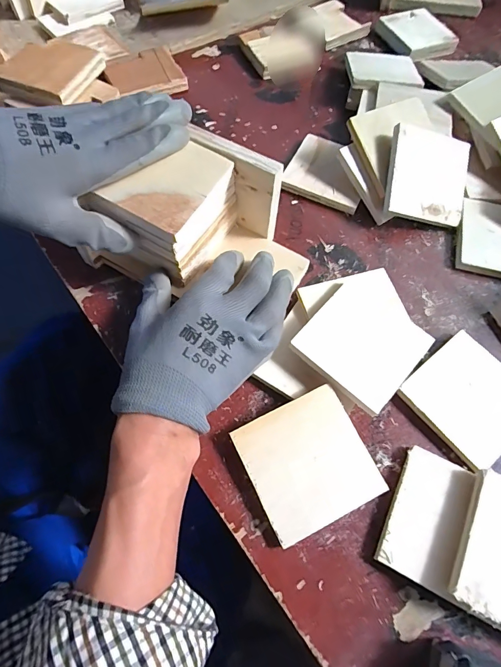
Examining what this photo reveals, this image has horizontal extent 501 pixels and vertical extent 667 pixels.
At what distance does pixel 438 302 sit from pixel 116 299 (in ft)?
1.029

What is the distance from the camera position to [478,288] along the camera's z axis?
0.375 meters

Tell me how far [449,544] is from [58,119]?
0.417 m

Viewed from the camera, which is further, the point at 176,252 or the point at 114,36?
the point at 114,36

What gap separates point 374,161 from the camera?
15.37 inches

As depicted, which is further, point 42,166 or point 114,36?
point 114,36

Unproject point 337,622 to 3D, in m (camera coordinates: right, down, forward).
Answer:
(0.060, 0.202, 0.259)

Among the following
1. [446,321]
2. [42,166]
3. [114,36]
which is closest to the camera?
[42,166]

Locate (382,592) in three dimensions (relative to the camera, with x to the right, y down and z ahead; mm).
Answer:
(95, 187, 267)

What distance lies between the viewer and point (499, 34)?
568 millimetres

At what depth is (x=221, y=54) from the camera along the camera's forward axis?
0.535m

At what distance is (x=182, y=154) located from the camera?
0.315m

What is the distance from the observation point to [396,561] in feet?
0.865

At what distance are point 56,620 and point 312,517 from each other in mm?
169

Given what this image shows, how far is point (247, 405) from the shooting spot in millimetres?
318

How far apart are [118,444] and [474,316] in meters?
0.338

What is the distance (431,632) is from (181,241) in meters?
0.335

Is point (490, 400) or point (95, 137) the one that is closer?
point (95, 137)

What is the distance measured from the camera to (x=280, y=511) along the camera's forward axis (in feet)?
0.903

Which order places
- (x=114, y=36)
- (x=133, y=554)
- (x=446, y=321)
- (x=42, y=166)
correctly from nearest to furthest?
(x=133, y=554) < (x=42, y=166) < (x=446, y=321) < (x=114, y=36)

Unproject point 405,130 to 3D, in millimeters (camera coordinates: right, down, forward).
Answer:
(158, -207, 379)

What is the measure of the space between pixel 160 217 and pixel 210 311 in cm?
8.3

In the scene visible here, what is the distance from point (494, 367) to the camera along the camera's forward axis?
32.9cm
